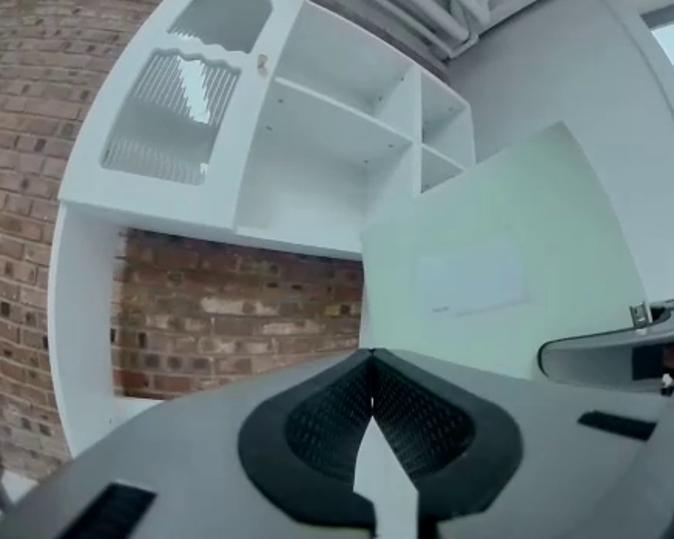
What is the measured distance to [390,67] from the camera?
58.0 centimetres

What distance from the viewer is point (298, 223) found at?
2.193 feet

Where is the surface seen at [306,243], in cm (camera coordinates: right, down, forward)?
(-5.8, -4.8, 43.3)

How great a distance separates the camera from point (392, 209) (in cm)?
60.9

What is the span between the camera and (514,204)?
0.462ft

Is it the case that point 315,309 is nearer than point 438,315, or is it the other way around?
point 438,315

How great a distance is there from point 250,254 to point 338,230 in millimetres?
274

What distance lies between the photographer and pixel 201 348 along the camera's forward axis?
0.627 metres

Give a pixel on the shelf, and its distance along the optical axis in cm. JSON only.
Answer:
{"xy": [341, 141], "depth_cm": 58.9}

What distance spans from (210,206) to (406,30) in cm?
159.7

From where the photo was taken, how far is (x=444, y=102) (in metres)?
0.677

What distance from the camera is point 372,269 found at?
0.257 metres

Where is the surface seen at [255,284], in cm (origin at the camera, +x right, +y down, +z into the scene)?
(-24.2, 4.8, 68.9)

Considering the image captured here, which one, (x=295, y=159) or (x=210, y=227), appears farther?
(x=295, y=159)

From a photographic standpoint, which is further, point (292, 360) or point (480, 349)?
point (292, 360)

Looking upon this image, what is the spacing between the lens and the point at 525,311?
0.135 m

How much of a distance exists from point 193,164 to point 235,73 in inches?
7.77

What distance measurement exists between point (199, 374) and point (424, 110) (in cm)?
118.8
